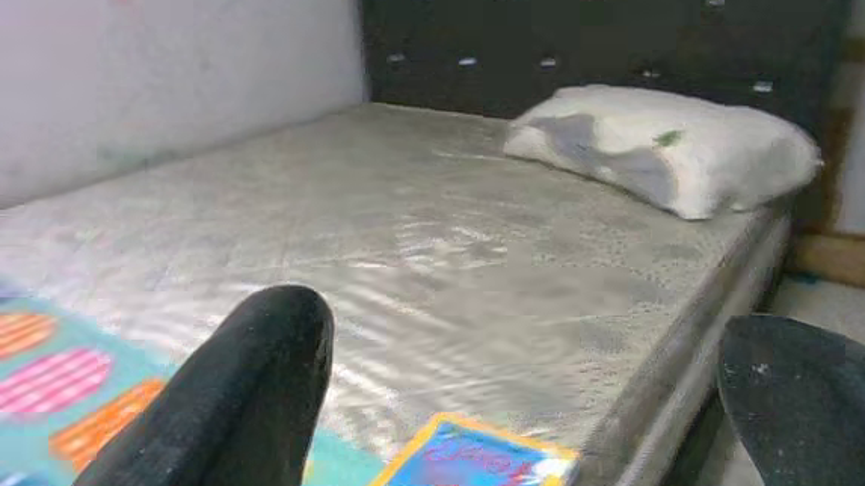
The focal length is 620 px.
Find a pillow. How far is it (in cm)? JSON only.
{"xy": [692, 156], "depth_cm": 108.5}
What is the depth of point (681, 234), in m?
1.035
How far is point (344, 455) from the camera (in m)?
0.591
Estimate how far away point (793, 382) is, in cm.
8.1
